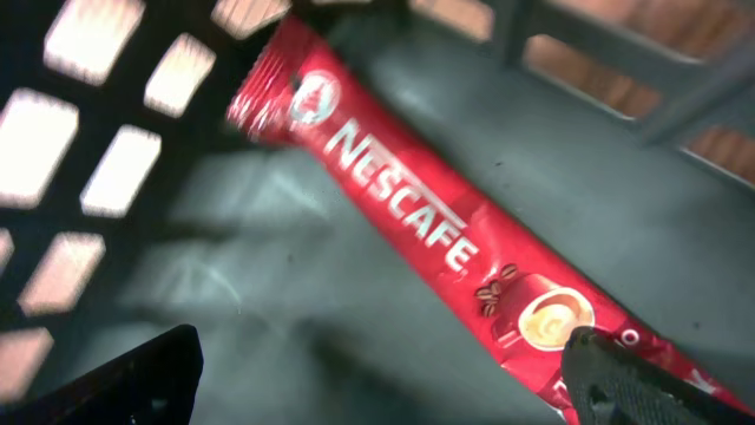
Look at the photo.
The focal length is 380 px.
Q: Which way is the red Nescafe sachet @ (x=412, y=224) from the fingertips, left or right, and how far?
A: It's 0.009 metres right.
Q: Along the gripper frame's vertical axis, how far is the red Nescafe sachet @ (x=412, y=224) from where the gripper points?
A: The red Nescafe sachet @ (x=412, y=224) is 0.025 metres up.
Q: Teleop check — nudging the hand 0.05 metres forward, would it still be short of the red Nescafe sachet @ (x=412, y=224)? (Y/N)
A: N.
